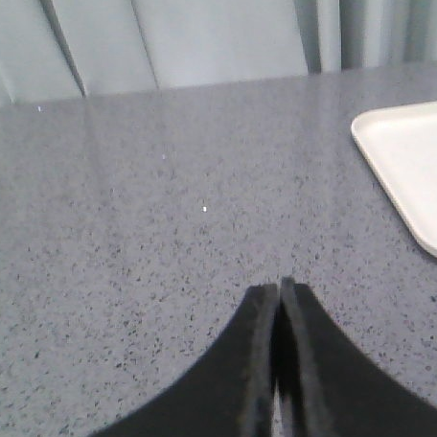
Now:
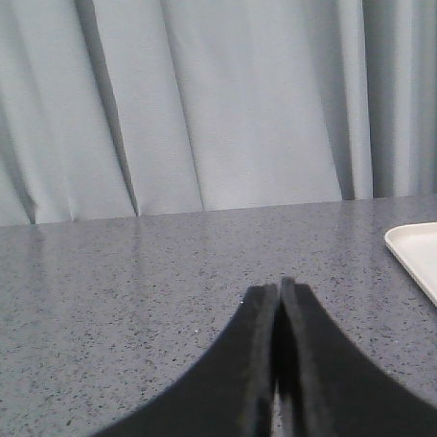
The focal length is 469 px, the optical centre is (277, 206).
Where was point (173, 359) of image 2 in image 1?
[138, 279]
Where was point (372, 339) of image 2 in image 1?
[334, 250]
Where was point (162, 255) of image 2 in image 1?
[116, 150]
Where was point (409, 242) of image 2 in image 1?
[375, 132]
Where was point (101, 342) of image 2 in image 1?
[61, 261]
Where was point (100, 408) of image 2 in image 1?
[67, 338]
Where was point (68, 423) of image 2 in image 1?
[37, 355]
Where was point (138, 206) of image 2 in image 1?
[83, 85]
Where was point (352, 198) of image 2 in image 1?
[318, 70]
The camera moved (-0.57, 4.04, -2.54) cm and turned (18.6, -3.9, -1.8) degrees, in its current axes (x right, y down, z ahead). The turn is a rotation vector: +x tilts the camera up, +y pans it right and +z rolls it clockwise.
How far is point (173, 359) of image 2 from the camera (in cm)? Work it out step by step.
In image 1: (138, 279)
Lens distortion: small
Corrected for the turn = (138, 279) rotated by (-18.6, 3.9, 1.8) degrees = (154, 442)
Shift in y = 442 - 359 = 83 px
Pixels from centre = 442 - 206 = 236 px
Depth = (focal length × move down - pixels from centre × move ahead) / shift = (469 × 4.04 - 236 × (-2.54)) / 83 = (1894.76 - (-599.44)) / 83 = 2494.2 / 83 = 30.1 cm
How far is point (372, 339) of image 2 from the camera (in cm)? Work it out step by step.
In image 1: (334, 250)
Lens distortion: small
Corrected for the turn = (334, 250) rotated by (-18.6, 3.9, 1.8) degrees = (370, 419)
Shift in y = 419 - 339 = 80 px
Pixels from centre = 419 - 206 = 213 px
Depth = (focal length × move down - pixels from centre × move ahead) / shift = (469 × 4.04 - 213 × (-2.54)) / 80 = (1894.76 - (-541.02)) / 80 = 2435.78 / 80 = 30.4 cm
